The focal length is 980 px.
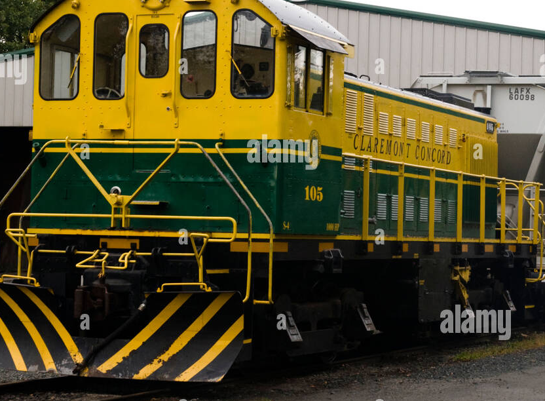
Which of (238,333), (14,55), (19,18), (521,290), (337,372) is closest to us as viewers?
(238,333)

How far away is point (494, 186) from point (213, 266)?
7.38m

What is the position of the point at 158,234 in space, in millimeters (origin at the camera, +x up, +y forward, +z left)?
(-346, 9864, 1145)

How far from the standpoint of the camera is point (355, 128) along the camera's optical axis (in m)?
12.1

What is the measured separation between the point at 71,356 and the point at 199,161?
7.68 feet

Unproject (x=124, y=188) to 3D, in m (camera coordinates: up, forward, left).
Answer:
(0.13, 10.32, 1.56)

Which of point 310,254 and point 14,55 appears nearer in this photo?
point 310,254

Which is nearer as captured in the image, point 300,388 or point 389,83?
point 300,388

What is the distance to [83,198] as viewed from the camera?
1047cm

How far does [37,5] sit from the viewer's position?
4352 centimetres

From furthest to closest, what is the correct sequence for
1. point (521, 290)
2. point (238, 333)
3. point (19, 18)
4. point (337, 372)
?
1. point (19, 18)
2. point (521, 290)
3. point (337, 372)
4. point (238, 333)

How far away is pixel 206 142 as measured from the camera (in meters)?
10.1

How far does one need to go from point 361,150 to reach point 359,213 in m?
0.85

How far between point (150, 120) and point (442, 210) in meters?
5.64

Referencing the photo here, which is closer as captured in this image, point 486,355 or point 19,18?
point 486,355

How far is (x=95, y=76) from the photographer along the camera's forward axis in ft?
34.5

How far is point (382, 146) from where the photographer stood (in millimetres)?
12819

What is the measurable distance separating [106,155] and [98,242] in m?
0.95

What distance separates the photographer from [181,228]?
32.6ft

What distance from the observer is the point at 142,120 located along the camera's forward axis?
33.8 ft

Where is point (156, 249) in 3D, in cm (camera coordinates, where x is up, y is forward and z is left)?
(-49, 973, 115)

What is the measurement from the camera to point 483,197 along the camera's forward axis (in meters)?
15.3

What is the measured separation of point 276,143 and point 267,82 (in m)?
0.63
